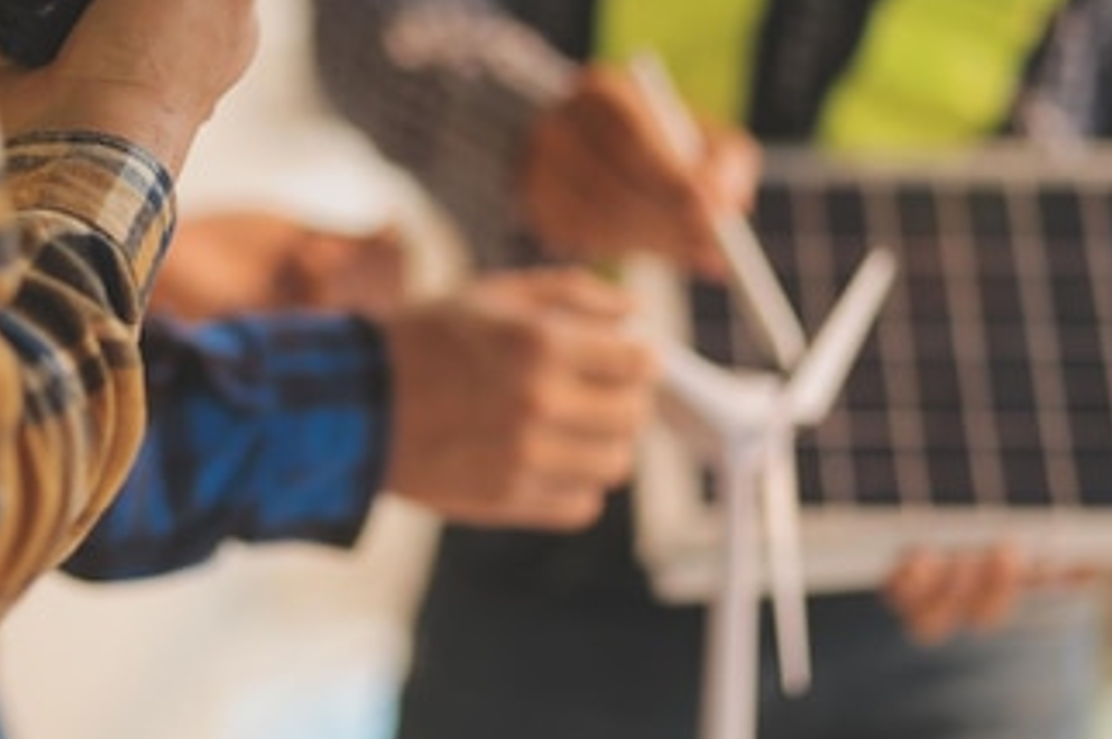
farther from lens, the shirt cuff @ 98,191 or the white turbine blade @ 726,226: the white turbine blade
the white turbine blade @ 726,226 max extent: 20.4 cm
